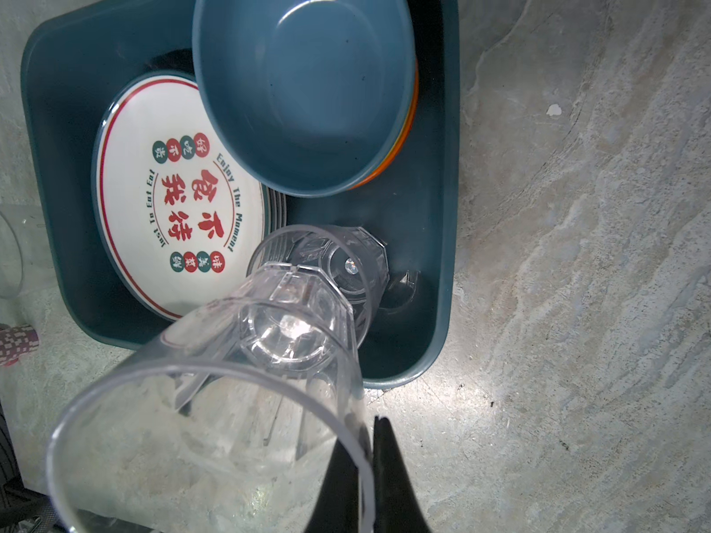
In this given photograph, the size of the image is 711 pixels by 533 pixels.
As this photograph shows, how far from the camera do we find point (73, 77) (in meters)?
0.27

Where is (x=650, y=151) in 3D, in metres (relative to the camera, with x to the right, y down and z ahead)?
(0.189, -0.069, 0.185)

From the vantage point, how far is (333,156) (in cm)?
18.6

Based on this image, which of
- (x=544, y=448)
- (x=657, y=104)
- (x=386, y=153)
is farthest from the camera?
(x=544, y=448)

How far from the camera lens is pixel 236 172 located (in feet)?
0.82

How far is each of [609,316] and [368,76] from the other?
0.22m

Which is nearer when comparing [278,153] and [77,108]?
[278,153]

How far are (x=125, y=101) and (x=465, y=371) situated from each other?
36.1 cm

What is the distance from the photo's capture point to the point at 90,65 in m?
0.27

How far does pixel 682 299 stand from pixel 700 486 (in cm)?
13.4

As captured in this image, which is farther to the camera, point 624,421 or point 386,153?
point 624,421

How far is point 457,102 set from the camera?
0.15 meters

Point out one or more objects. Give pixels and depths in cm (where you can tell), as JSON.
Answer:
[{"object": "clear ribbed tumbler", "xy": [211, 416]}, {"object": "teal plastic bin", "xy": [444, 232], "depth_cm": 16.5}, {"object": "blue bowl", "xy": [304, 92], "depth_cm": 18.7}]

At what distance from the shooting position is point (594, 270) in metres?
0.21

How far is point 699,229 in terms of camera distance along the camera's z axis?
0.603ft

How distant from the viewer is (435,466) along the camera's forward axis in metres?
0.28

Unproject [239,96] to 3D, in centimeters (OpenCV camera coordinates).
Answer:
(-6.7, -9.3, 17.5)

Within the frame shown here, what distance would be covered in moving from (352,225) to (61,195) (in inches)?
10.62
